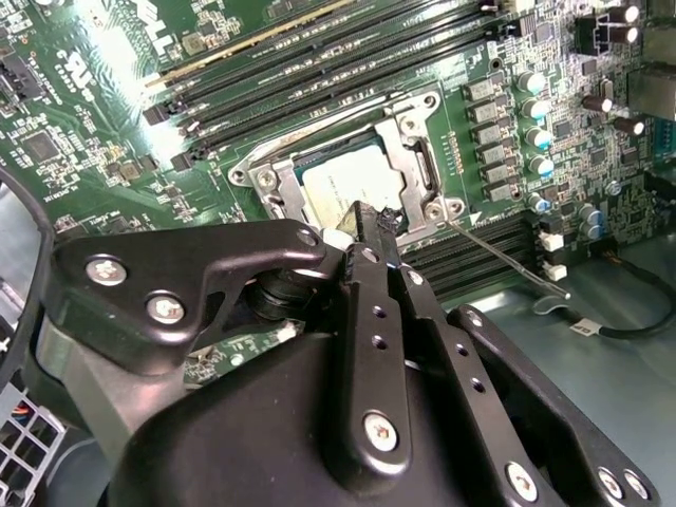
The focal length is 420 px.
[INFO] distance camera to the cpu at (340, 181): 19.4 centimeters
[INFO] pixel (105, 102) distance to camera: 17.7 centimeters
[INFO] pixel (286, 76) camera depth: 17.6 centimeters
